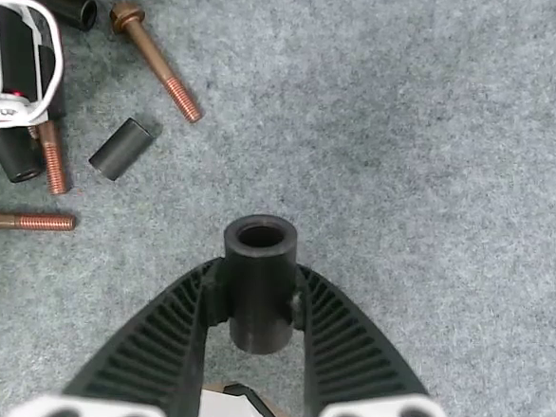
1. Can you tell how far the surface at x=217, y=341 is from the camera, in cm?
26.0
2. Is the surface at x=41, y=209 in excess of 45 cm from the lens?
No
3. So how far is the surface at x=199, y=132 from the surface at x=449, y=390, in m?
0.227
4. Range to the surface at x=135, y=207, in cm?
25.6
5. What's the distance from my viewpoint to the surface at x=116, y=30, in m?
0.245
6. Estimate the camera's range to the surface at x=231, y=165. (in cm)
26.1
